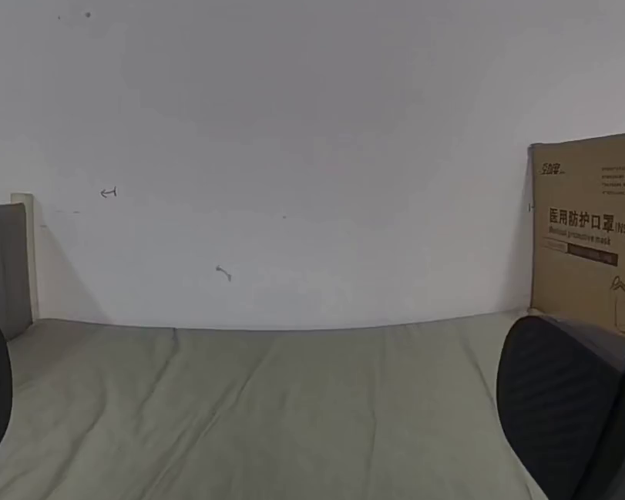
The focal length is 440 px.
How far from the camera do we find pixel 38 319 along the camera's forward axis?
1.181 m

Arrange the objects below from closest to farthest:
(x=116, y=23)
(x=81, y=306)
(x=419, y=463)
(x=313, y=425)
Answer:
(x=419, y=463) → (x=313, y=425) → (x=116, y=23) → (x=81, y=306)

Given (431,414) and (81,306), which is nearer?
(431,414)

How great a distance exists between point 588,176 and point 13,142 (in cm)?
162.6

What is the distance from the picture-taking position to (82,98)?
109.9 centimetres

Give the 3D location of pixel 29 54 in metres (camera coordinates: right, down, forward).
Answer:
(-0.874, -0.557, 1.055)

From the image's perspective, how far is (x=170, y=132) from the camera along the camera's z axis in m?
1.143

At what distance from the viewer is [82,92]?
43.16 inches

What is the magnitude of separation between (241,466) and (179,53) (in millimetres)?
1038

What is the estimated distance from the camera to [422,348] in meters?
1.081

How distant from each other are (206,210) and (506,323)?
0.897 m

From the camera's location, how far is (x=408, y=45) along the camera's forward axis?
115.7 cm

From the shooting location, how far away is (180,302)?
1.227m

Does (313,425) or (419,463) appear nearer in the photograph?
(419,463)

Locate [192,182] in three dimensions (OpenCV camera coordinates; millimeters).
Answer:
(-332, -181, 1172)

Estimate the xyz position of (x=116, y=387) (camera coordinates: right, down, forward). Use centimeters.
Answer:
(-38.5, 30.6, 84.1)

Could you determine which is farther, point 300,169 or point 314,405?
point 300,169

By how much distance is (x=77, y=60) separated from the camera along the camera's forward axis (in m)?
1.076

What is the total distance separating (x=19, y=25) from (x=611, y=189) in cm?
173.4

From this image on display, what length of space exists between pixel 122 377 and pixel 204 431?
27.6 cm

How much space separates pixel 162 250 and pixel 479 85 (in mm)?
1047

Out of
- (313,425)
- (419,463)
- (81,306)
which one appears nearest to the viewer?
(419,463)

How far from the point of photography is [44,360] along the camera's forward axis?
906 mm
